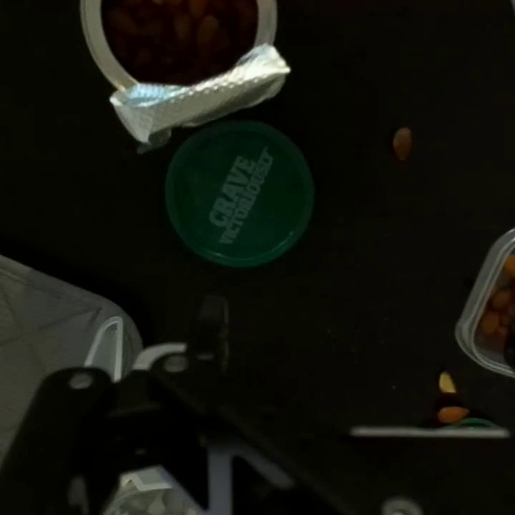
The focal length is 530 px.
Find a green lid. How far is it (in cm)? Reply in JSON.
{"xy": [240, 193], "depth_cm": 31.0}
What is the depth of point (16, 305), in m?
0.313
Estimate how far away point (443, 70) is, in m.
0.296
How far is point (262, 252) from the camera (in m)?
0.319
